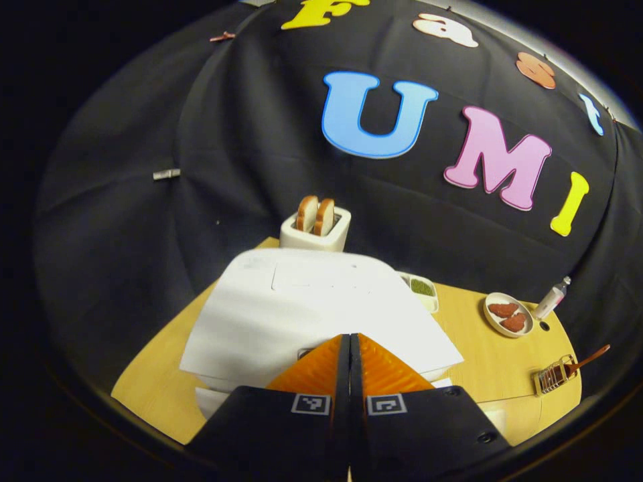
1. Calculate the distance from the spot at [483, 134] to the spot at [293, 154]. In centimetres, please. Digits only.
58.0
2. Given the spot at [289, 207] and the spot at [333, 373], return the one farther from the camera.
spot at [289, 207]
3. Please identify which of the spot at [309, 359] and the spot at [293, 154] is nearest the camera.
spot at [309, 359]
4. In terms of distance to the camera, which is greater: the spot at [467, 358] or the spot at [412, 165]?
spot at [412, 165]
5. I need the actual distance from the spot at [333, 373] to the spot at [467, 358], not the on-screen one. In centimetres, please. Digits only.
44.3
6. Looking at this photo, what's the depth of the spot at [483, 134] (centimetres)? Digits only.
41.1
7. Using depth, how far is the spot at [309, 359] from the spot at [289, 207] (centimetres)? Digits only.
61.6
